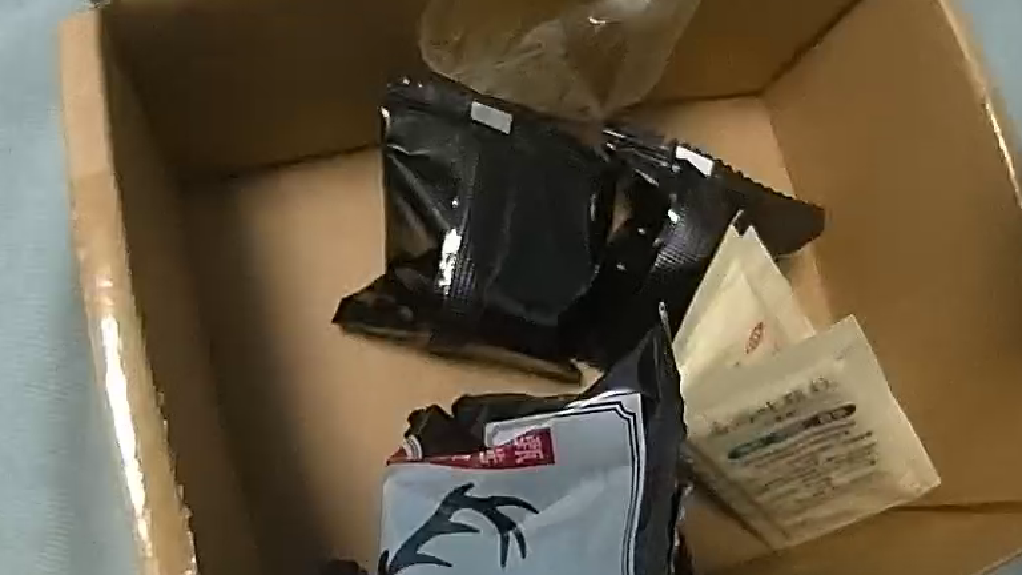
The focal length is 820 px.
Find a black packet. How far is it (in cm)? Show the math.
Pixel: (497, 206)
Opposite edges: (454, 353), (511, 104)
Size in the image = √((511 − 454)² + (353 − 104)²) = 255 px
Real size ≈ 5.4 cm
Distance = focal length × real size / size in the image = 820 × 5.4 / 255 = 17.4 cm
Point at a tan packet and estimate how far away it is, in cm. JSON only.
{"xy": [800, 441], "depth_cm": 15.9}
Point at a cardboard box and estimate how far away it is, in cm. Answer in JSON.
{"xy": [230, 68], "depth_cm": 14.5}
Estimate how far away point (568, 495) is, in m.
0.09
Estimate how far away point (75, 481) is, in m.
0.17
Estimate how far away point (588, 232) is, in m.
0.17
